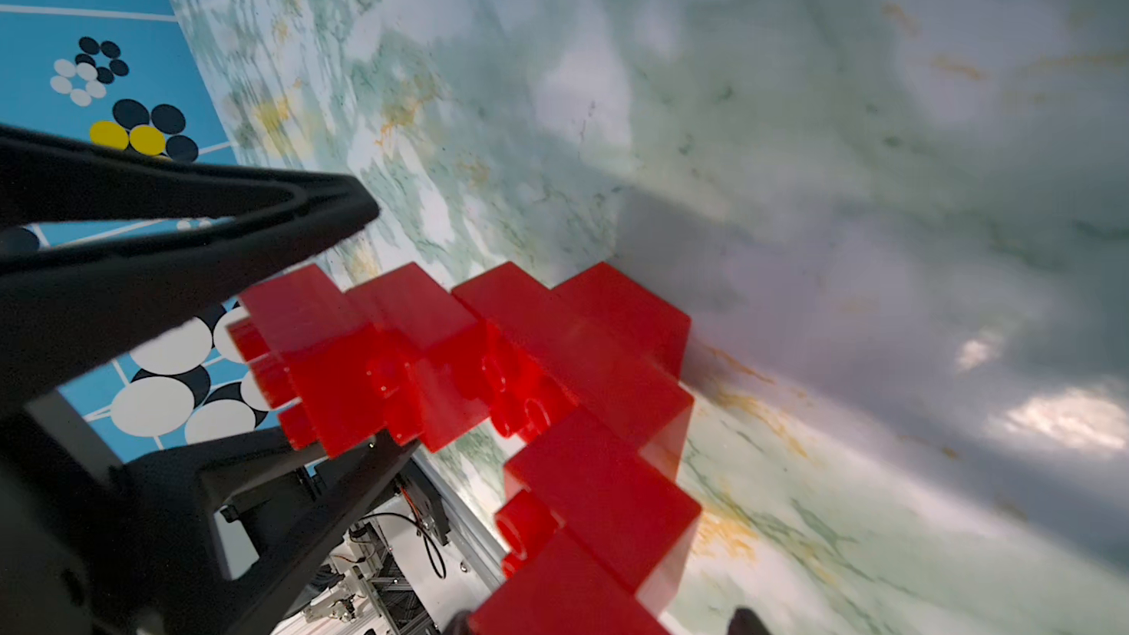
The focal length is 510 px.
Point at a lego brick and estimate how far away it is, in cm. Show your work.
Location: (619, 507)
Edge pixels: (505, 473), (693, 535)
Span in the image = √((693 - 505)² + (535 - 473)²) = 198 px
Actual span ≈ 3.3 cm
Depth = focal length · actual span / span in the image = 510 · 3.3 / 198 = 8.5 cm
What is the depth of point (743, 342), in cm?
11.4
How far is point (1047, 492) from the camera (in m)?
0.081
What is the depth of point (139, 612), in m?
0.122
